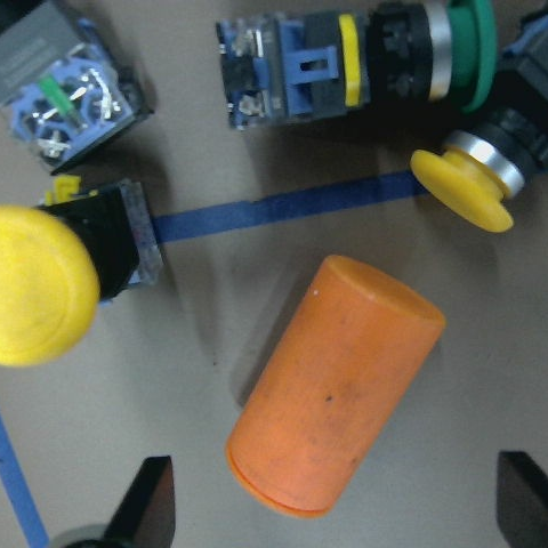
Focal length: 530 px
<question>Which vertical edge of the frame is the closest one to the upright yellow-capped button at 14,284, right or left?</question>
<answer>left</answer>
<question>Quick one, camera's view: which side of the upright yellow-capped button at 14,284 is farther from the gripper, right or left?</question>
<answer>left</answer>
